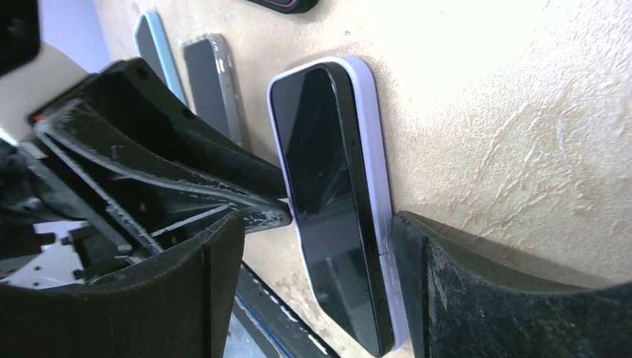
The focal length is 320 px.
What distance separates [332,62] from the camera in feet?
0.44

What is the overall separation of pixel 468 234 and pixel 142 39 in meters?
0.38

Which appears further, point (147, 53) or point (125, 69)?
point (147, 53)

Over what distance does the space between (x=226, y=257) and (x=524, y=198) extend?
104 millimetres

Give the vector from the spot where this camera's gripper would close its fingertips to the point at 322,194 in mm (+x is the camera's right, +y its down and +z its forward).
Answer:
(2, -10, 11)

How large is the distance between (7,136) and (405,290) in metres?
0.18

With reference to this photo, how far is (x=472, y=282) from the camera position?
0.07 meters

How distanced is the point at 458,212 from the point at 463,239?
12 millimetres

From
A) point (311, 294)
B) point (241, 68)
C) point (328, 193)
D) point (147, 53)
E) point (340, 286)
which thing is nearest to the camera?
point (328, 193)

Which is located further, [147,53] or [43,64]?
[147,53]

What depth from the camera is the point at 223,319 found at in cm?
11.8

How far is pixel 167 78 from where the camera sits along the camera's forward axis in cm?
32.2

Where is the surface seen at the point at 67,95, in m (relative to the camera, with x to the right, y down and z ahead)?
(-0.126, -0.044, 0.158)

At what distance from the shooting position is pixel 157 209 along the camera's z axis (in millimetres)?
180

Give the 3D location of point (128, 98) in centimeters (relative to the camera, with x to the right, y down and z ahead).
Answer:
(-10.9, -4.8, 18.0)

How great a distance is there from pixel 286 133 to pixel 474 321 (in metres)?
0.13

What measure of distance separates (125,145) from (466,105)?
0.494ft

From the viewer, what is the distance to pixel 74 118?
0.464 ft

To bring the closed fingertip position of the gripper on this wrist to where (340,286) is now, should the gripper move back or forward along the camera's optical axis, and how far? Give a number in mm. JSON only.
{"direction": "forward", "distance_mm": 27}

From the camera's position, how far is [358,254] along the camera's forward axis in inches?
5.99

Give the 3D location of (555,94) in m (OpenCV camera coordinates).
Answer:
(0.065, -0.025, 0.089)

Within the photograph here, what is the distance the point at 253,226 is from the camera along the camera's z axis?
0.19 m

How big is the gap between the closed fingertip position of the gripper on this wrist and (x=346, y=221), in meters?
0.01

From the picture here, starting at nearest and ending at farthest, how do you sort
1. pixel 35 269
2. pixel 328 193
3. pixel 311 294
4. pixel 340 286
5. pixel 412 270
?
pixel 412 270, pixel 328 193, pixel 340 286, pixel 311 294, pixel 35 269

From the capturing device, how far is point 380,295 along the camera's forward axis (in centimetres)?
15.2

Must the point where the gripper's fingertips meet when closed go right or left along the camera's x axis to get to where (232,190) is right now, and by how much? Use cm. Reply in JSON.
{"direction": "left", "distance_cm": 4.7}

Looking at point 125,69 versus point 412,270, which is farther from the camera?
point 125,69
